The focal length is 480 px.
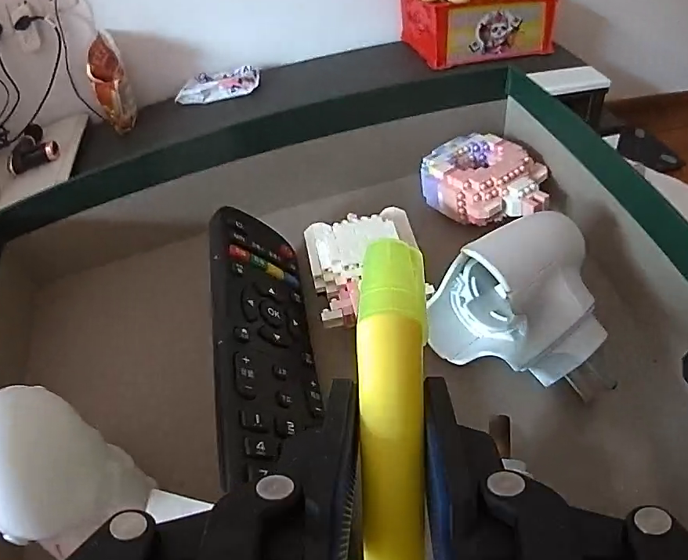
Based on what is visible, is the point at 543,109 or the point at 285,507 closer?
the point at 285,507

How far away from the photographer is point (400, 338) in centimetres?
10.3

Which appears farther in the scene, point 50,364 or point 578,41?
point 578,41

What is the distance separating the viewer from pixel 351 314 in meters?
0.177

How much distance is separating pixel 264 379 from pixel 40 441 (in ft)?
0.243

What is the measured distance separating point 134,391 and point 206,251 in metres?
0.079

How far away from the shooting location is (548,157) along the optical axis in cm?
21.0

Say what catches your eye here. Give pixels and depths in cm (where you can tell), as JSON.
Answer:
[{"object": "white figurine", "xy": [34, 467], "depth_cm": 10.7}, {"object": "pink brick model", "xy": [485, 180], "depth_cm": 20.4}, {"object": "green-rimmed box", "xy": [238, 145], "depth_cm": 21.2}, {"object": "black remote", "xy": [258, 333], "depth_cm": 16.3}, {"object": "white brick model", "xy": [352, 255]}, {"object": "yellow highlighter", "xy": [391, 420], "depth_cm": 9.5}]

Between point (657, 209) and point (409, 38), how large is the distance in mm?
1078

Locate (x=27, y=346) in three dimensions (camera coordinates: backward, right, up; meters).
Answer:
(-0.200, -0.157, -0.033)

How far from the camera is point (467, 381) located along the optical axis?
17.0cm

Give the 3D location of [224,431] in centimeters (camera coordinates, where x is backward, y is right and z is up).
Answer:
(-13.2, -3.5, -4.4)

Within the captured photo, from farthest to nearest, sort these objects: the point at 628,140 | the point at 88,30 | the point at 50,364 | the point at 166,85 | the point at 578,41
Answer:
the point at 628,140
the point at 578,41
the point at 166,85
the point at 88,30
the point at 50,364

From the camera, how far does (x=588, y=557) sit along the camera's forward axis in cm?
5.8

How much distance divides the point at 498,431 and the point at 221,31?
3.604 feet

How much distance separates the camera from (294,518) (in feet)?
0.233

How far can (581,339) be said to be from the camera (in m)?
0.143

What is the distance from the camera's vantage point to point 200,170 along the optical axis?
0.215 meters
